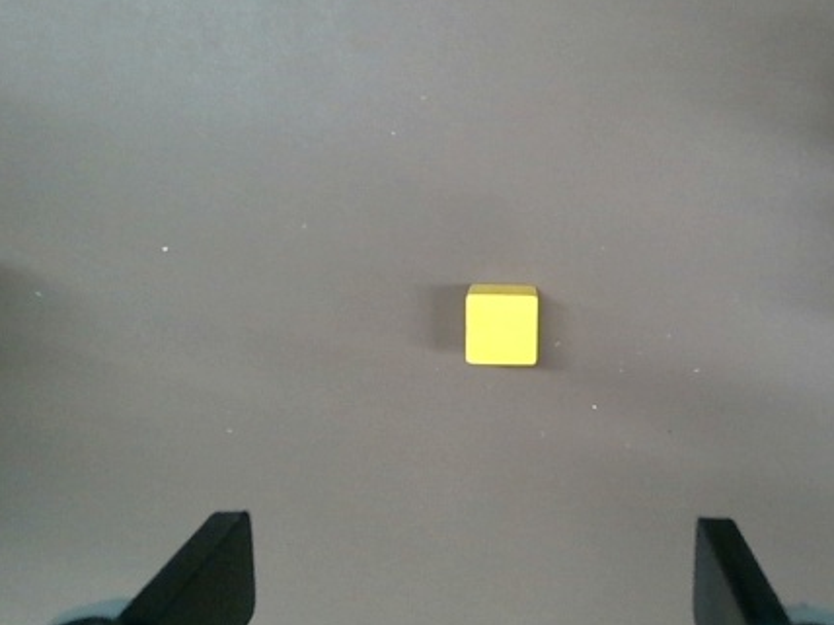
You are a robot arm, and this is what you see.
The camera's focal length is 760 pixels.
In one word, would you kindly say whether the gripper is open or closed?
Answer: Open
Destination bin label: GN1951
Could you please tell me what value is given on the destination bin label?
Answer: The destination bin label is GN1951.
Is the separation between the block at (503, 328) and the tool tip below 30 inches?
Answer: Yes
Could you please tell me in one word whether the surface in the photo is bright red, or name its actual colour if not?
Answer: Grey
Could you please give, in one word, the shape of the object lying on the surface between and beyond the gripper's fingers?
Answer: Cube
